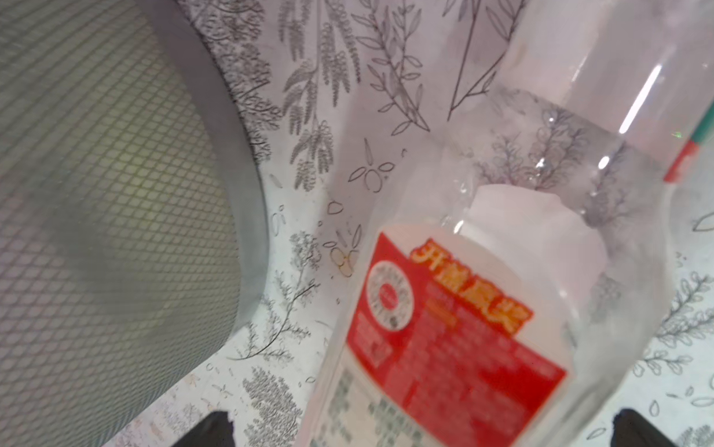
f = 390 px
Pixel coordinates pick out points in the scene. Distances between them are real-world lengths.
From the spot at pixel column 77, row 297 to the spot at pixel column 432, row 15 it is fourteen centimetres.
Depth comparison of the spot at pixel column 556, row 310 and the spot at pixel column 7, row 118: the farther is the spot at pixel column 7, row 118.
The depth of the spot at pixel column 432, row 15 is eleven centimetres.
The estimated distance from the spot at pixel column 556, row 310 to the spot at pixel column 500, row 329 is one centimetre.
